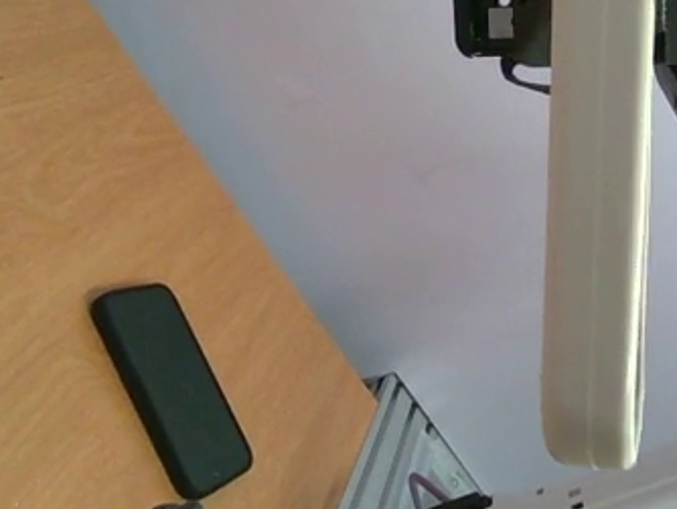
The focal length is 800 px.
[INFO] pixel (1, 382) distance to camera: 46.4 cm
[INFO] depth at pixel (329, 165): 77.0 cm
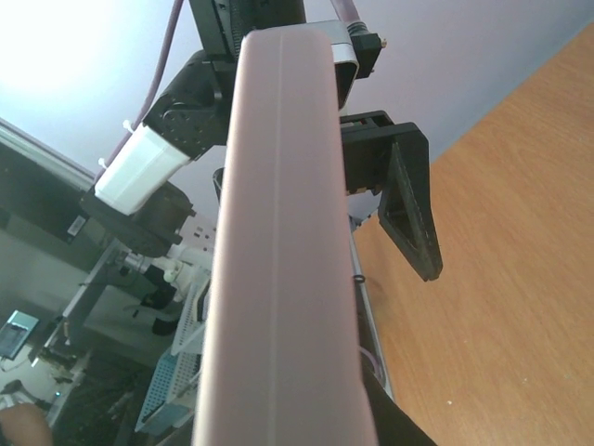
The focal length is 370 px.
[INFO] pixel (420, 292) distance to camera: 56.4 cm
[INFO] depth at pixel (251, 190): 6.7 cm
